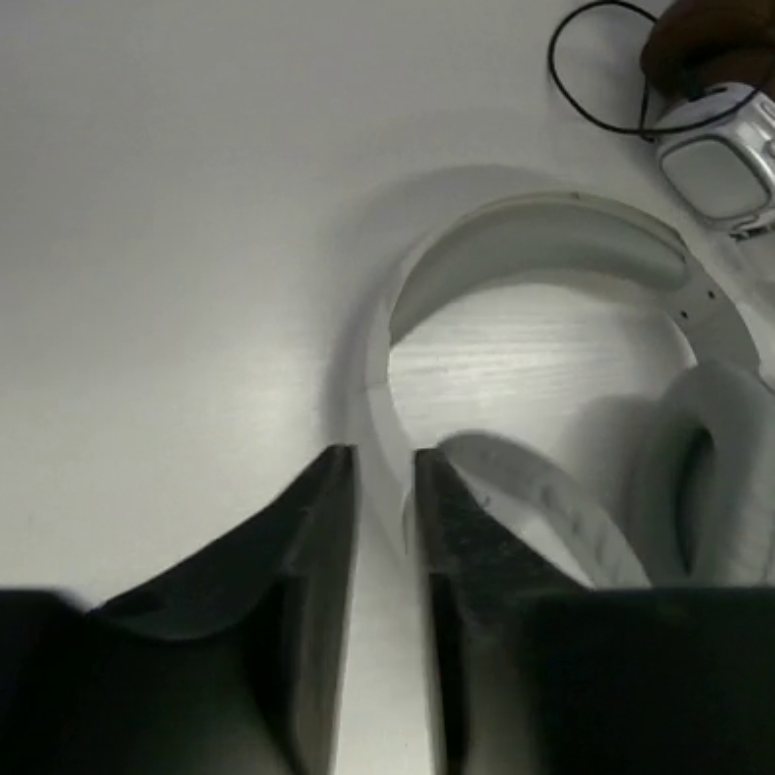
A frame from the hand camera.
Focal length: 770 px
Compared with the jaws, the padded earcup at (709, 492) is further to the right in the image.
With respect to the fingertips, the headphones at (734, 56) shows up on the right side of the frame.
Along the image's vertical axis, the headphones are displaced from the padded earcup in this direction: up.
